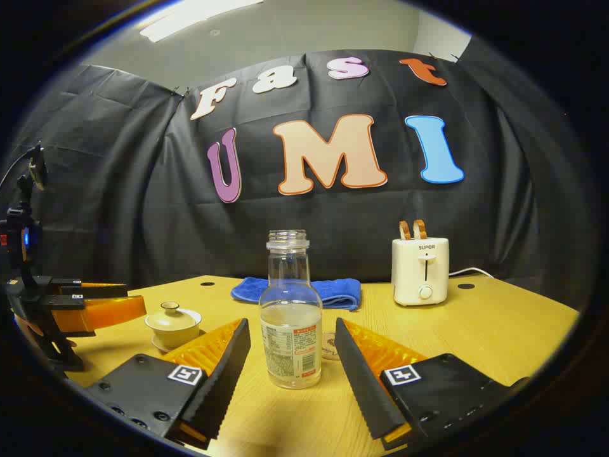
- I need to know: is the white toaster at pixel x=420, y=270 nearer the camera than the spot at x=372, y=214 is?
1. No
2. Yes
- 2
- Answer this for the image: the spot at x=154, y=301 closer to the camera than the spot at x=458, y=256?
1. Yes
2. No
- 1
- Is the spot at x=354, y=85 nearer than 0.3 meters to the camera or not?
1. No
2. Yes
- 1
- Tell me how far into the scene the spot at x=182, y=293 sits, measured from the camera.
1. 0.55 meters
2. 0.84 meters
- 1
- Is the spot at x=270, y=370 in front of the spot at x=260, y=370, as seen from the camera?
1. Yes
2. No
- 1
